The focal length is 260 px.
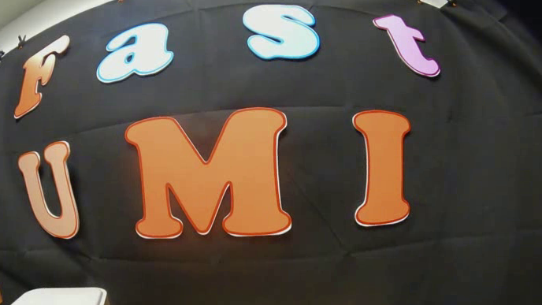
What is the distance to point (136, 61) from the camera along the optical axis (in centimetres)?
61.2

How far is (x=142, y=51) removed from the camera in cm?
62.2

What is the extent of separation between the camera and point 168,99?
22.01 inches

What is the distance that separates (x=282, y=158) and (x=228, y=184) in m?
0.126

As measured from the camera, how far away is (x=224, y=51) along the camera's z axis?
1.980 ft

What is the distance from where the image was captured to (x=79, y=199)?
0.494m

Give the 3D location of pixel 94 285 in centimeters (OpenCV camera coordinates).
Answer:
(-46.2, 38.6, 46.0)

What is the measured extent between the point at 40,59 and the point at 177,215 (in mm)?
818

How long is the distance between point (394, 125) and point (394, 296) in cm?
46.8

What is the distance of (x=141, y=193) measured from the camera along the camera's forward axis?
50.0cm

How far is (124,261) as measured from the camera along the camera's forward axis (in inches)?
18.63

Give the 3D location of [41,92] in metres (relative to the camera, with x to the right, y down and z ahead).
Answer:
(-0.673, -0.272, 0.530)

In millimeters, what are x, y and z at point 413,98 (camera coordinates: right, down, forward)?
(376, -180, 578)

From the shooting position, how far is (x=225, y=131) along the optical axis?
0.525 metres

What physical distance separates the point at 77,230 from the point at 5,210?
1.027 feet

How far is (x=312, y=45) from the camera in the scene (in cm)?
61.1

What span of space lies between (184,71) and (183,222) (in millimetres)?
418

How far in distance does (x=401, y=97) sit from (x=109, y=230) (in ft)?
2.659
